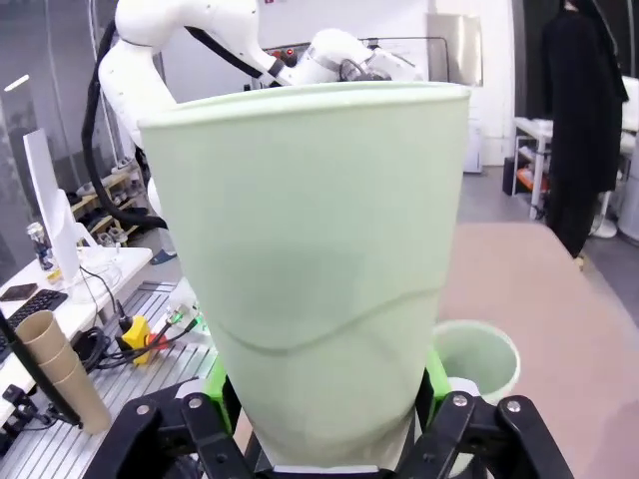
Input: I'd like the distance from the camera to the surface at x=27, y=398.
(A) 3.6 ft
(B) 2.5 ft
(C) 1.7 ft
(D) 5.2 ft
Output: (C) 1.7 ft
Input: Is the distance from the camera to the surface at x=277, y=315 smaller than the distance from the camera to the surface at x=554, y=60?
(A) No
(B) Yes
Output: (B) Yes
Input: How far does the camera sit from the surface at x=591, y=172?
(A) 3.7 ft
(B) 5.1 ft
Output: (B) 5.1 ft
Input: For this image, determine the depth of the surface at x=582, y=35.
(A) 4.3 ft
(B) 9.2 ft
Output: (A) 4.3 ft
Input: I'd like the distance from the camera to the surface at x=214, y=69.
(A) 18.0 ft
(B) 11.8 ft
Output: (B) 11.8 ft
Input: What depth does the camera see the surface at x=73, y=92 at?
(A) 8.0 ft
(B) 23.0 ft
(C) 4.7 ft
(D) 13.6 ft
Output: (A) 8.0 ft
